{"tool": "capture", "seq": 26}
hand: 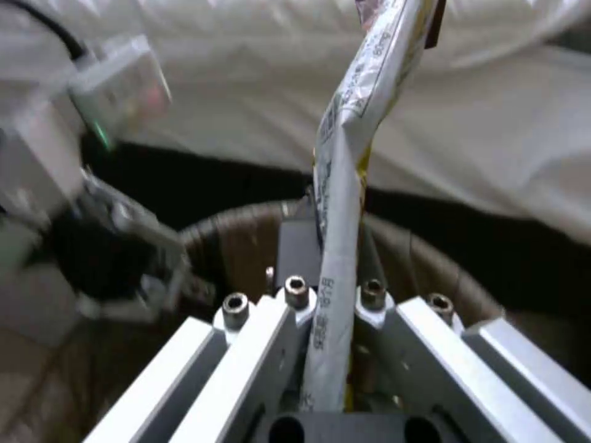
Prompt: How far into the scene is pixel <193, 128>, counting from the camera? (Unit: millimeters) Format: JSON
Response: {"estimate_mm": 385}

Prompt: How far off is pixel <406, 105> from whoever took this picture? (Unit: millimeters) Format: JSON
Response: {"estimate_mm": 404}

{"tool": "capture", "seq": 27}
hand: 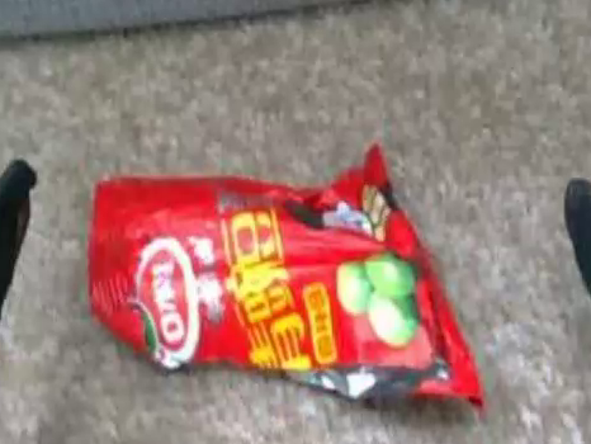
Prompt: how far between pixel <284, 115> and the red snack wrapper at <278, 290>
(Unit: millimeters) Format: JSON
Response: {"estimate_mm": 52}

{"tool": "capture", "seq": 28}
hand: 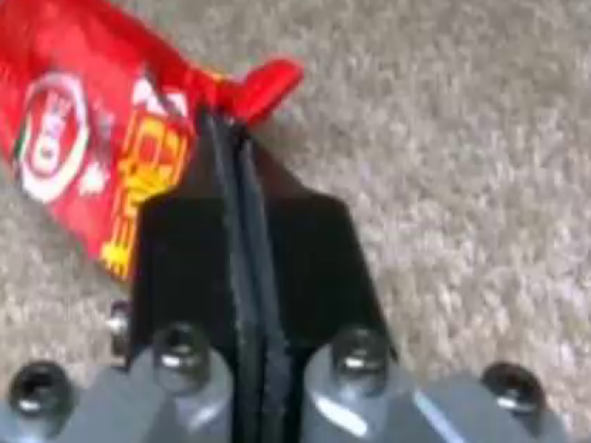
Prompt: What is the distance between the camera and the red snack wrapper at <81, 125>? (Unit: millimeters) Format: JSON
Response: {"estimate_mm": 130}

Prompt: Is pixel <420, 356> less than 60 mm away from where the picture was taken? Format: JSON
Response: {"estimate": false}

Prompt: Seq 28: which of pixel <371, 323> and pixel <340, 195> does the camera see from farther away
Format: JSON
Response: {"estimate": "pixel <340, 195>"}

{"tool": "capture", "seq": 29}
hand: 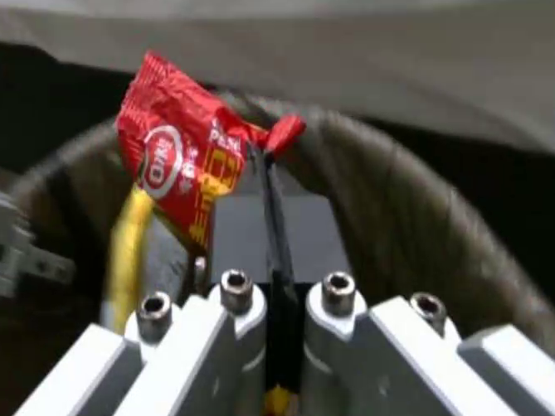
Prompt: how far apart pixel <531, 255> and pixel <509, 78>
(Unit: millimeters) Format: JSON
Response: {"estimate_mm": 94}

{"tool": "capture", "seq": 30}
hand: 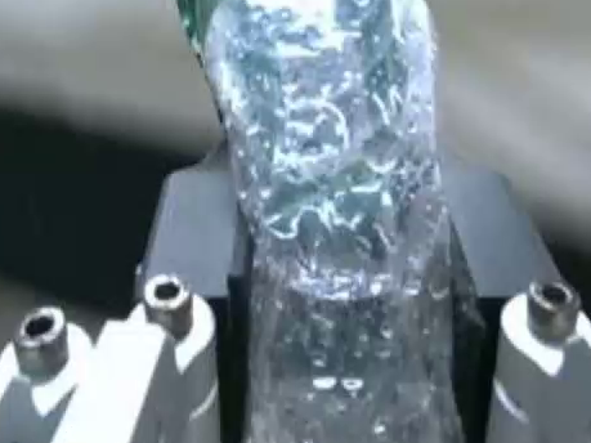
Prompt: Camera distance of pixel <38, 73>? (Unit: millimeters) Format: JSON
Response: {"estimate_mm": 462}

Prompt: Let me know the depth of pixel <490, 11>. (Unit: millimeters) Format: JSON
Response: {"estimate_mm": 362}

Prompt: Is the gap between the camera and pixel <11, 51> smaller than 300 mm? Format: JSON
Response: {"estimate": false}

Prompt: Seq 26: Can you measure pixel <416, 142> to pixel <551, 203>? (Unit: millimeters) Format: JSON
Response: {"estimate_mm": 225}

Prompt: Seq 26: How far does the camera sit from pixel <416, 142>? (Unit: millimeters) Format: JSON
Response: {"estimate_mm": 415}

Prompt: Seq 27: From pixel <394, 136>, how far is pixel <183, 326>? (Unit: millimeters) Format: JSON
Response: {"estimate_mm": 69}

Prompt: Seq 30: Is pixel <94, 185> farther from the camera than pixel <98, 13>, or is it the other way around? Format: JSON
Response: {"estimate": "pixel <94, 185>"}

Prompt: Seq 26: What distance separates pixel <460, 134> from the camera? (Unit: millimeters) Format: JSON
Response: {"estimate_mm": 419}

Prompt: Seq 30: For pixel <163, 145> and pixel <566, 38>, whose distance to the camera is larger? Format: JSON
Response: {"estimate": "pixel <163, 145>"}

